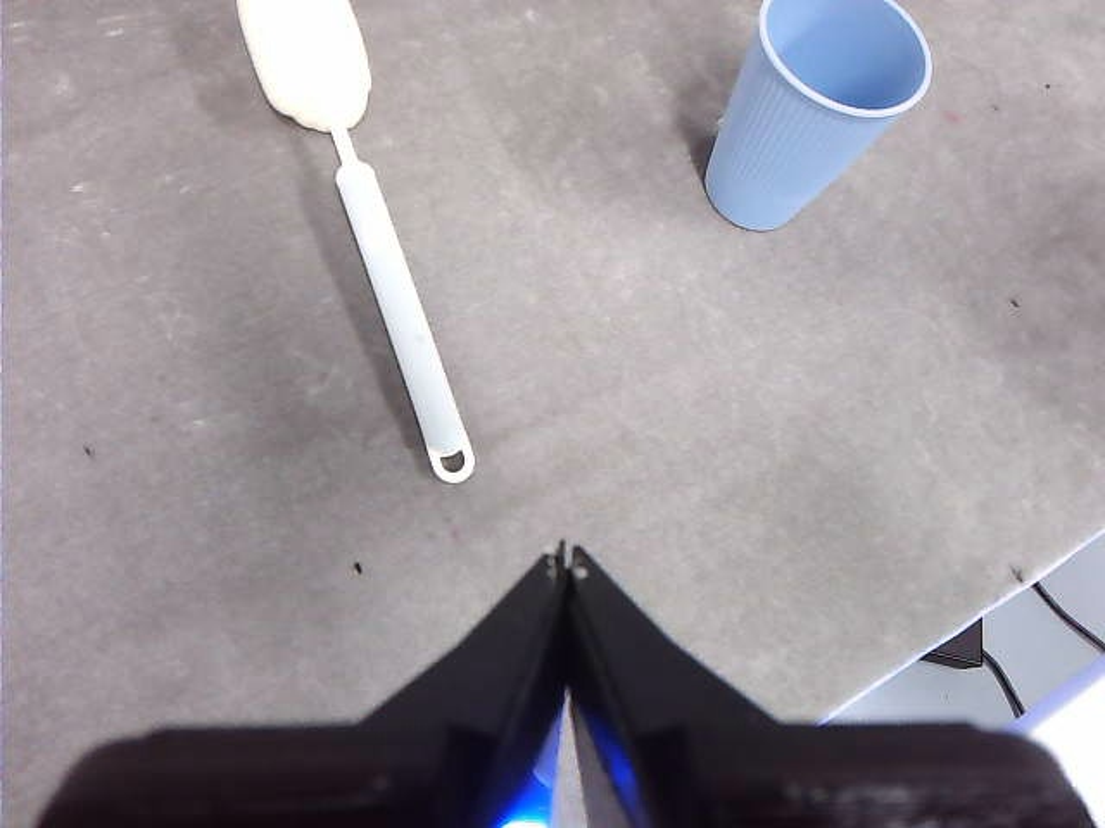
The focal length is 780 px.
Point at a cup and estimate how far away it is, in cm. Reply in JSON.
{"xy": [834, 68], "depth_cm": 41.6}
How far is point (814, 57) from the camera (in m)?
0.415
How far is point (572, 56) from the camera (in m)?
0.470
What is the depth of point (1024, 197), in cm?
49.3
